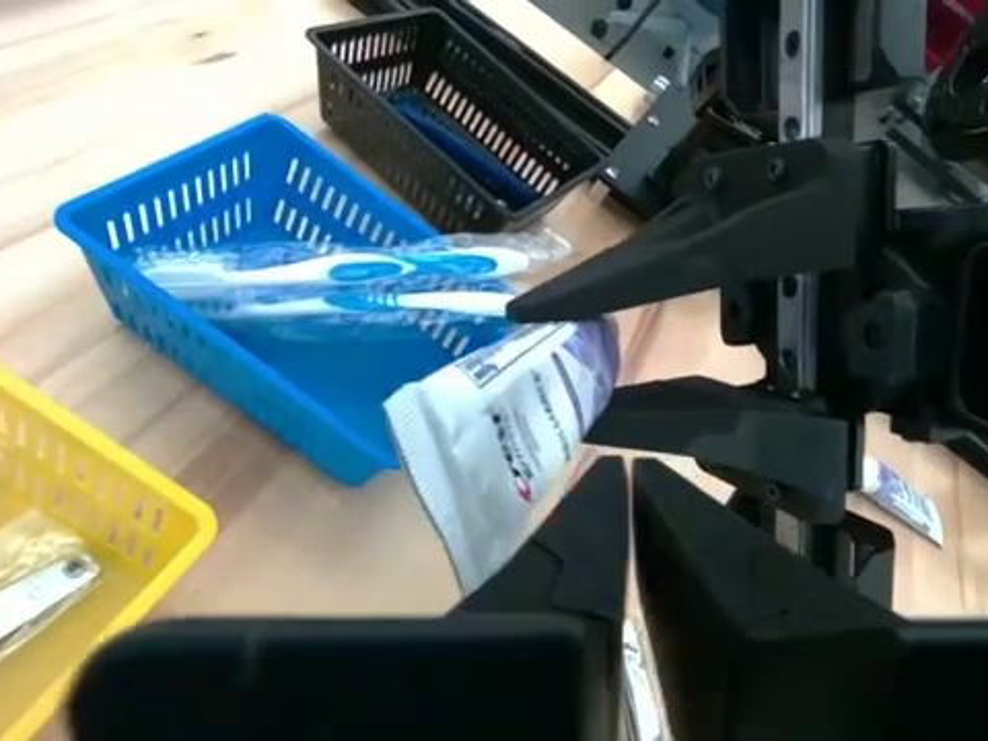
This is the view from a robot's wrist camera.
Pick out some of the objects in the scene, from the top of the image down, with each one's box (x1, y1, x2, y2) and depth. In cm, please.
1. black plastic basket: [309, 8, 603, 233], 42.9 cm
2. blue plastic basket: [56, 115, 504, 486], 31.7 cm
3. packaged toothbrush: [136, 233, 570, 303], 27.6 cm
4. packaged toothbrush: [187, 282, 515, 342], 29.6 cm

